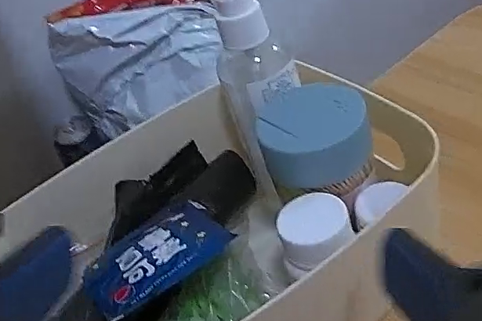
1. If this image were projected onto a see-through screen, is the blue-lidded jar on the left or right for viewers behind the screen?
left
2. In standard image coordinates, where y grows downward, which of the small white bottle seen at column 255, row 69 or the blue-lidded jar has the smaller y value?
the small white bottle
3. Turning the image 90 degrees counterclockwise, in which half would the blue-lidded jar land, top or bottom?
top
